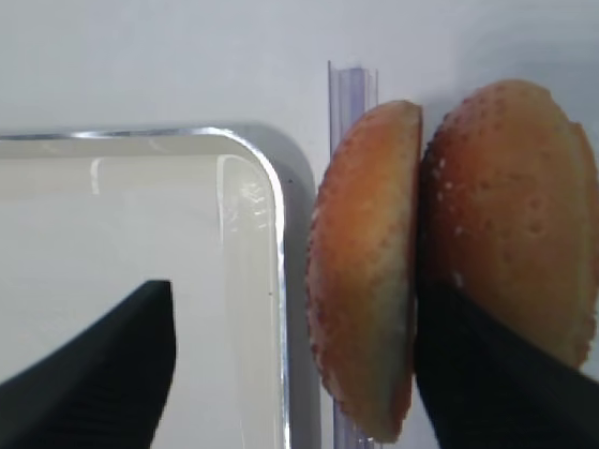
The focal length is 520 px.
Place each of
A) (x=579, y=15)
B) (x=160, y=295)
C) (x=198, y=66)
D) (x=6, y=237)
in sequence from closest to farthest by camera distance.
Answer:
(x=160, y=295) → (x=579, y=15) → (x=198, y=66) → (x=6, y=237)

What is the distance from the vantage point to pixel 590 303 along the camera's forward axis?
0.373ft

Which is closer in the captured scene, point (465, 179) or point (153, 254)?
point (465, 179)

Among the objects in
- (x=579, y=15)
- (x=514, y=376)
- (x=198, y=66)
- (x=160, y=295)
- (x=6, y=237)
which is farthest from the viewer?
(x=6, y=237)

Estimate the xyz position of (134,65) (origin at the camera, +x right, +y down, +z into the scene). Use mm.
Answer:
(-72, -69, 227)

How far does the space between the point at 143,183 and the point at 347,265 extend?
0.15 meters

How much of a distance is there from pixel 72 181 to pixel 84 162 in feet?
0.04

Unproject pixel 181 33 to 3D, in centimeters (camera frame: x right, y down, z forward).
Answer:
(-5.0, -8.1, 22.1)

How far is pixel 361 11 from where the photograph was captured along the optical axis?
0.671 feet

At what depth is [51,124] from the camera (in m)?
0.24

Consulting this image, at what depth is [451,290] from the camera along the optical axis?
11.1cm

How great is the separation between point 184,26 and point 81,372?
0.18 m

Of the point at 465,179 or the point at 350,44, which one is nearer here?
the point at 465,179

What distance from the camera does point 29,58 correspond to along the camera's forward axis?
236 mm

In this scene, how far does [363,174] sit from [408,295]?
29 mm

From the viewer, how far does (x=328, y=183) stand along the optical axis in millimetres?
129

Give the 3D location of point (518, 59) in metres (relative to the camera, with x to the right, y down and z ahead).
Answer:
(0.081, -0.061, 0.194)

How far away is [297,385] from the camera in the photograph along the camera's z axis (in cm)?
23.2

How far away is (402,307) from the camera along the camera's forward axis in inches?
4.27

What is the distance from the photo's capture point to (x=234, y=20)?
0.21 metres

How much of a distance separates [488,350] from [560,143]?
0.06 m

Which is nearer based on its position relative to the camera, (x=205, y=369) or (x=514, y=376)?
(x=514, y=376)

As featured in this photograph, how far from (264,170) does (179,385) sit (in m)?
0.11
